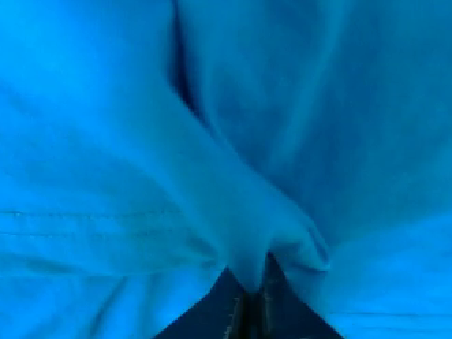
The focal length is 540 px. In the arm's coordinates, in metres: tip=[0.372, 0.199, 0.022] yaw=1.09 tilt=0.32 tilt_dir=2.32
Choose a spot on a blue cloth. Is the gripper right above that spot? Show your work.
Blue cloth: pixel (107, 85)
Where the gripper would land: (255, 258)
Gap right in the picture: about -0.030 m
Gap up in the picture: about 0.056 m
Picture right, in the arm's axes = (cos(yaw), sin(yaw)) = (cos(1.09), sin(1.09)) = (0.462, 0.887)
Picture up, in the arm's axes = (-sin(yaw), cos(yaw)) = (-0.887, 0.462)
Move = gap right * picture right + gap up * picture up = -0.030 * (0.462, 0.887) + 0.056 * (-0.887, 0.462) = (-0.064, -0.001) m
Goal = tip + move = (0.372, 0.199) + (-0.064, -0.001) = (0.308, 0.198) m
Distance to move = sqrt((-0.064)^2 + (-0.001)^2) = 0.064 m
Lined up (within 0.02 m)? 0.064 >= 0.02, so no
